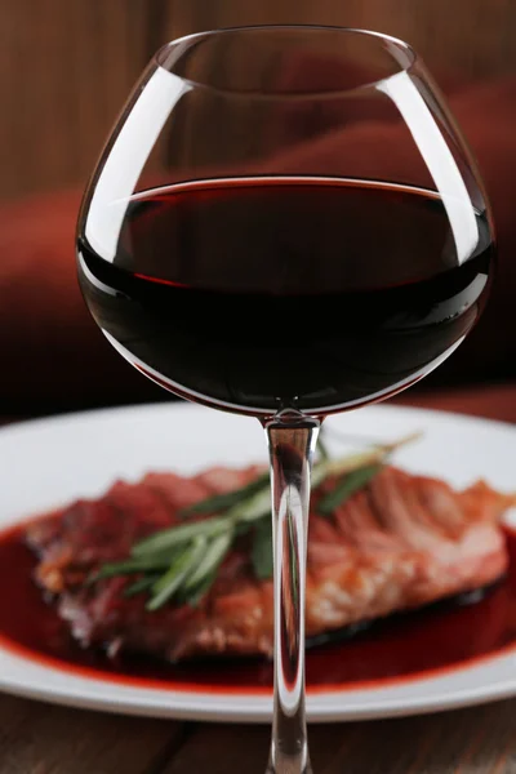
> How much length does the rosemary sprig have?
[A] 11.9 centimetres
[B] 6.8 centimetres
[A] 11.9 centimetres
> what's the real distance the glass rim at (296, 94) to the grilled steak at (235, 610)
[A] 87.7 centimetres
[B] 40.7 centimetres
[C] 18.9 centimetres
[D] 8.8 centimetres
[C] 18.9 centimetres
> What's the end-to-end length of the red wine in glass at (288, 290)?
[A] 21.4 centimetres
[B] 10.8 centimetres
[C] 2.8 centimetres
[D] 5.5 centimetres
[B] 10.8 centimetres
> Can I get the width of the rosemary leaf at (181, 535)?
0.6 centimetres
